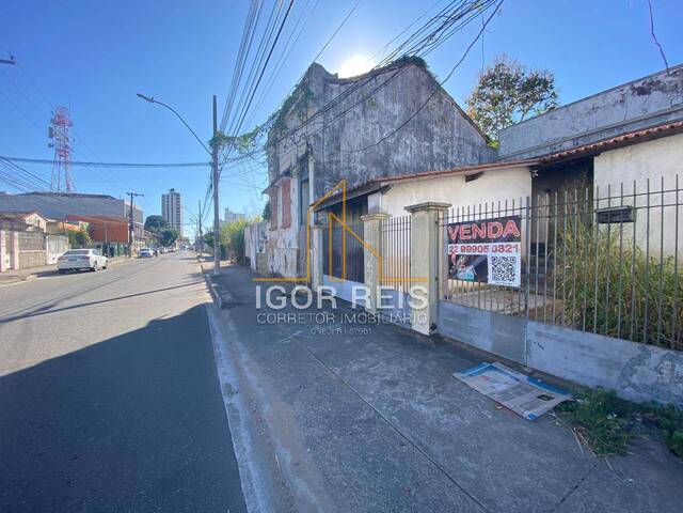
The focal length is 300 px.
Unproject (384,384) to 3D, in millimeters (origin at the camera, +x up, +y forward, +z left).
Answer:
(-1570, 3688, -532)

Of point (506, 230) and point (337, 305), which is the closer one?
point (506, 230)

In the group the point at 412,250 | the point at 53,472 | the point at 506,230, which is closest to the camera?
the point at 53,472

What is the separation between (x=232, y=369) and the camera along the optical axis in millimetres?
4344

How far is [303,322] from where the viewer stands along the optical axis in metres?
6.68

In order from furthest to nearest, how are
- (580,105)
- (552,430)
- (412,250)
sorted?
(580,105) > (412,250) > (552,430)

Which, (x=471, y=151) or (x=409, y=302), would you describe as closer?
(x=409, y=302)

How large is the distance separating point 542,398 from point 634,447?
0.78 m

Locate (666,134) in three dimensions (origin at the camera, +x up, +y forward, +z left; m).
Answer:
(2.17, 5.33, -5.78)

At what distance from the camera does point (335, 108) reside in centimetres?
1044

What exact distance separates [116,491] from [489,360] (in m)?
4.27

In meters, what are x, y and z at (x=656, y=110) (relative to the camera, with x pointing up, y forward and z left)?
(4.14, 8.52, -8.97)

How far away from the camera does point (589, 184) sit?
7395 millimetres

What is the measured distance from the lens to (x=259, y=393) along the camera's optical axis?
3.58 metres

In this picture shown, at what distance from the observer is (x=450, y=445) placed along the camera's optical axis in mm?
2555

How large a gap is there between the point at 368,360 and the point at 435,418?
5.25 ft

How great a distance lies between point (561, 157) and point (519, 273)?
460cm

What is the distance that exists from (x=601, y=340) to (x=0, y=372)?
740 centimetres

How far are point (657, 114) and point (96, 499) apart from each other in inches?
532

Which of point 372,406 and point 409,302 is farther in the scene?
point 409,302

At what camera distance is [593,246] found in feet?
12.3

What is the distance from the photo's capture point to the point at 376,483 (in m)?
2.17

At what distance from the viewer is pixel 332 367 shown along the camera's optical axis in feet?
14.0
